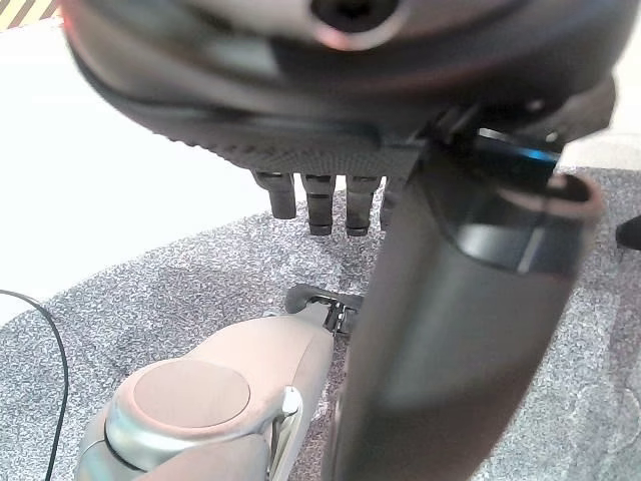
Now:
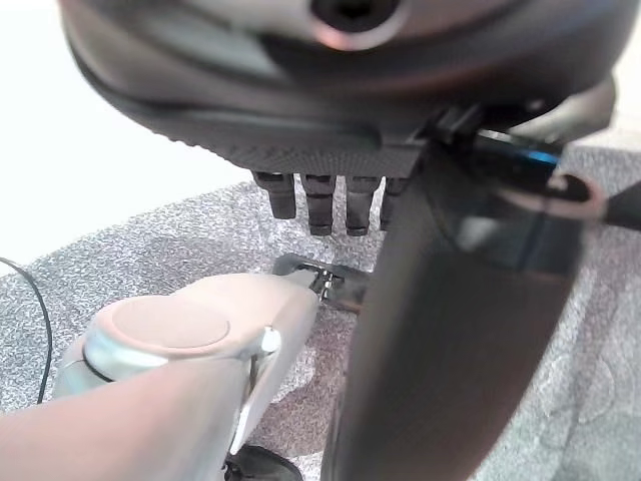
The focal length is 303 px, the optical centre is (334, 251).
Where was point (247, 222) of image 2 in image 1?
[260, 254]
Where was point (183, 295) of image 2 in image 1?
[201, 354]
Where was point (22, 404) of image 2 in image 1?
[39, 440]
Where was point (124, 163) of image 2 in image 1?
[140, 200]
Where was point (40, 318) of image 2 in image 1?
[57, 354]
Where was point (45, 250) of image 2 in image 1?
[63, 286]
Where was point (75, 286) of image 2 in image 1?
[91, 321]
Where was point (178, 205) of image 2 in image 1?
[192, 240]
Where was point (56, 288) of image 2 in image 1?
[73, 323]
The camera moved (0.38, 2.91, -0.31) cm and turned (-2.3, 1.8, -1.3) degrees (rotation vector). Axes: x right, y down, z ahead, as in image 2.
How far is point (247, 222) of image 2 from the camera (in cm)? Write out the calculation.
In image 1: (260, 254)
Lens distortion: small
Without the rotation = (260, 254) rotated by (2.3, -1.8, 1.3) degrees = (250, 240)
Shift in y = 240 - 222 = 18 px
Pixels from centre = 240 - 251 = -11 px
Depth = (focal length × move down - pixels from centre × move ahead) / shift = (303 × 2.91 - (-11) × (-0.31)) / 18 = (881.73 - 3.41) / 18 = 878.32 / 18 = 48.8 cm
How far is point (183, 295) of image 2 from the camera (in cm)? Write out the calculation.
In image 1: (201, 354)
Lens distortion: small
Without the rotation = (201, 354) rotated by (2.3, -1.8, 1.3) degrees = (189, 339)
Shift in y = 339 - 295 = 44 px
Pixels from centre = 339 - 251 = 88 px
Depth = (focal length × move down - pixels from centre × move ahead) / shift = (303 × 2.91 - 88 × (-0.31)) / 44 = (881.73 - (-27.28)) / 44 = 909.01 / 44 = 20.7 cm
